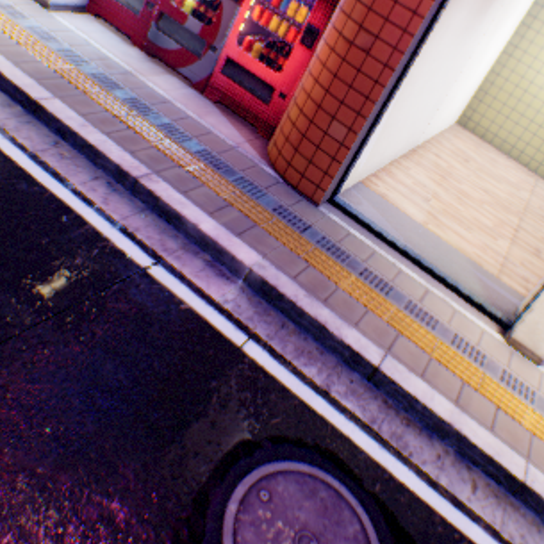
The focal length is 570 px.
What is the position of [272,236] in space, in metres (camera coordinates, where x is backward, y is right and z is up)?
(-5.62, 0.02, 0.38)

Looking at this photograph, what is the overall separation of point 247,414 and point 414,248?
11.0ft

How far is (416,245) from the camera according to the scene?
6804mm

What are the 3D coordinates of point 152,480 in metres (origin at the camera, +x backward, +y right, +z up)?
(-3.61, -0.66, -1.15)

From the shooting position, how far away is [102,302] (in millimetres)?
4429

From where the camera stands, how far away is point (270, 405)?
14.3ft

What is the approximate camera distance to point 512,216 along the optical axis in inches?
359

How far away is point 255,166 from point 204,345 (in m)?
2.73

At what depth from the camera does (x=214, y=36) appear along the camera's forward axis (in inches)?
276

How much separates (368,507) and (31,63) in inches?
215

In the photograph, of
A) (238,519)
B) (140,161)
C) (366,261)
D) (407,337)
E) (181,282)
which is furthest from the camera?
(366,261)

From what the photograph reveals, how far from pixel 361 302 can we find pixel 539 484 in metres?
2.02

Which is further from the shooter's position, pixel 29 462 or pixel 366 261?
pixel 366 261

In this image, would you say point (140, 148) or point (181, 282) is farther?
point (140, 148)

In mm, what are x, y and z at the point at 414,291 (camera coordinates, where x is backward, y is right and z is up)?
(-5966, 1512, -177)

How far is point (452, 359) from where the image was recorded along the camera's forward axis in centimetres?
533

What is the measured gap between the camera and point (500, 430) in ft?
15.9

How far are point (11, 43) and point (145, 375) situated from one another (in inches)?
174

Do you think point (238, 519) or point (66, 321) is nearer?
point (238, 519)

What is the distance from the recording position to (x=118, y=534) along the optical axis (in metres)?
3.33

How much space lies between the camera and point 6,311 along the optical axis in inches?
159

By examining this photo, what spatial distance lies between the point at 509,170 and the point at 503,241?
12.7 ft

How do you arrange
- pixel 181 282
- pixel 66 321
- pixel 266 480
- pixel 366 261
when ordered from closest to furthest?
pixel 266 480
pixel 66 321
pixel 181 282
pixel 366 261
